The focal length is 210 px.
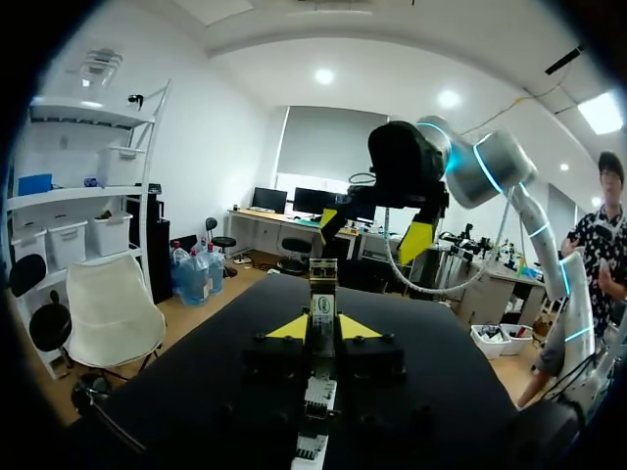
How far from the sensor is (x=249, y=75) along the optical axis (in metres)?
1.94

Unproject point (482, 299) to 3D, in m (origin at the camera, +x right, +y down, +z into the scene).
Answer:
(1.467, 0.550, 1.415)

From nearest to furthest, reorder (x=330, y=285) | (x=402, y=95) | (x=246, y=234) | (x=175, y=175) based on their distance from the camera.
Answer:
(x=330, y=285)
(x=175, y=175)
(x=402, y=95)
(x=246, y=234)

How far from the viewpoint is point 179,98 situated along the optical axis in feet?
4.39

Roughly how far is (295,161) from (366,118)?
1.33 meters

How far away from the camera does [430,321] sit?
1.742 ft

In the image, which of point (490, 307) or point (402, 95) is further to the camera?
point (402, 95)

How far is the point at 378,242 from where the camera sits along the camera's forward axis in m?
2.82

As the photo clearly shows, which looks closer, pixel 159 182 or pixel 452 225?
pixel 159 182

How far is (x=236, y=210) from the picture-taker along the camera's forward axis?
2774mm

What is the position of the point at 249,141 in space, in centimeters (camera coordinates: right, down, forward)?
(-112.6, -150.0, 276.0)

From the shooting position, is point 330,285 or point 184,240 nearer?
point 330,285

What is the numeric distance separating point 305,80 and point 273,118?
1.20 metres

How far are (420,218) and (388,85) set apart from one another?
2.58 metres

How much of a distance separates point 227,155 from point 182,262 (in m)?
1.62

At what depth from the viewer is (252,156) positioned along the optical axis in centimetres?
293.8

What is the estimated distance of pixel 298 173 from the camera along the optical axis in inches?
124.08

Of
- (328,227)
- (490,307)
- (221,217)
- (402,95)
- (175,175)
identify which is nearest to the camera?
(328,227)

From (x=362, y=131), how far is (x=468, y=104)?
65.43 inches

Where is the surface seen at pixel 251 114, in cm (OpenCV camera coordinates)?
(-107.9, -189.0, 255.6)

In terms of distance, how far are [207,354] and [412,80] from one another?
266.7 centimetres

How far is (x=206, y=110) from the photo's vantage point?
176.1 cm

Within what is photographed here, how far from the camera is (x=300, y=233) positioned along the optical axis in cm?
319.5
